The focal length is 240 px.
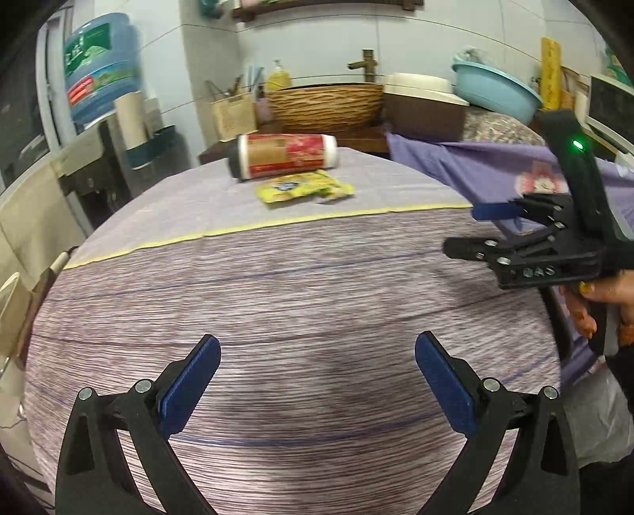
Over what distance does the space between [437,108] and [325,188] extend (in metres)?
0.408

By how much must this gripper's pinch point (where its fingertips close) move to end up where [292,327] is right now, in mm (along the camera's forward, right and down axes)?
(68, -21, 17)

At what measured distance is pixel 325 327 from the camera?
0.647ft

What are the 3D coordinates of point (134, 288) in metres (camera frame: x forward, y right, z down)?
(0.241, -0.231, 0.029)

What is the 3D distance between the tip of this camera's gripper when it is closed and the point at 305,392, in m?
0.063

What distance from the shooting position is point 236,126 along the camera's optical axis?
70.5cm

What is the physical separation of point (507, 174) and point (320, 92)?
535mm

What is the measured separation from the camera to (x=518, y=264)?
0.117 metres

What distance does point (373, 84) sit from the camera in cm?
58.3

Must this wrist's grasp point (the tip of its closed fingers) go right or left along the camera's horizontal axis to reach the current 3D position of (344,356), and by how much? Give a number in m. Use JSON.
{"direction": "right", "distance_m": 0.020}

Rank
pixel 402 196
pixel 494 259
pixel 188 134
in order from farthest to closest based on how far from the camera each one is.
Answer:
pixel 188 134
pixel 402 196
pixel 494 259

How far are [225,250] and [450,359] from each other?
261 mm

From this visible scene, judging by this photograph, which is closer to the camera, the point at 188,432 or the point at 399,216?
the point at 188,432

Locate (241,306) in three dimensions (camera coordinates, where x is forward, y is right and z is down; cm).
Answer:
(21.7, -7.1, 3.7)

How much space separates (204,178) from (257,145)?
16.4 centimetres

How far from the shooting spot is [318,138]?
37.9 cm

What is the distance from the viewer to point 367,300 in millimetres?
213

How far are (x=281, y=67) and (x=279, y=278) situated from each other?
98.9 centimetres

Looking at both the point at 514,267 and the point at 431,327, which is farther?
the point at 431,327

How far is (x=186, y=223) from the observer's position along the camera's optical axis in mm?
331

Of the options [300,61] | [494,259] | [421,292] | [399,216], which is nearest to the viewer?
[494,259]

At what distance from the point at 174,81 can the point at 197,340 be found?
32.46 inches

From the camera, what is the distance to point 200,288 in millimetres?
235

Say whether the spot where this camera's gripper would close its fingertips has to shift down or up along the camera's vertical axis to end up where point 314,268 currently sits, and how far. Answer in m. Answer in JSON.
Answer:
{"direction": "up", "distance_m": 0.032}

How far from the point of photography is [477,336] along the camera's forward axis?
0.568 feet

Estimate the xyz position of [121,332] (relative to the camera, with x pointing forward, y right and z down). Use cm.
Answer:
(19.4, -21.4, 7.2)
